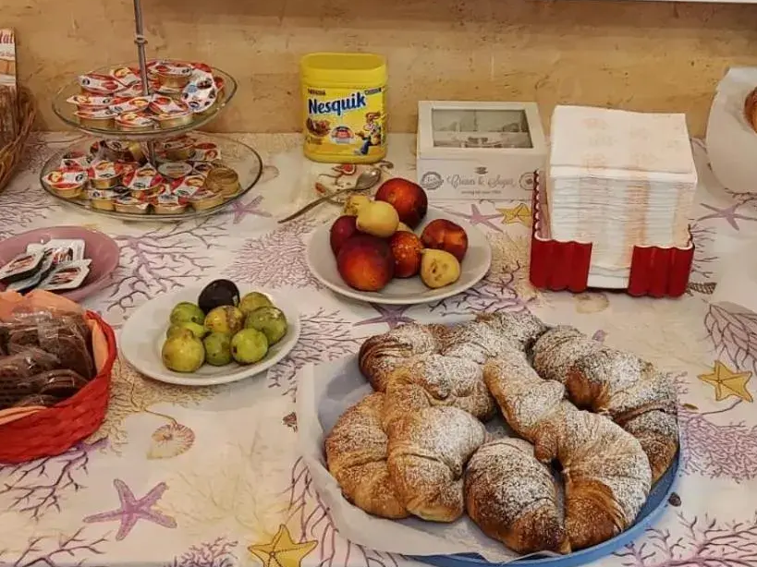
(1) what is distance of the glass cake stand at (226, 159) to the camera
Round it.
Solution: roughly 1.8 m
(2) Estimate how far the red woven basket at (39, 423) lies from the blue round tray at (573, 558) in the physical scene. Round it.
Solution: roughly 0.5 m
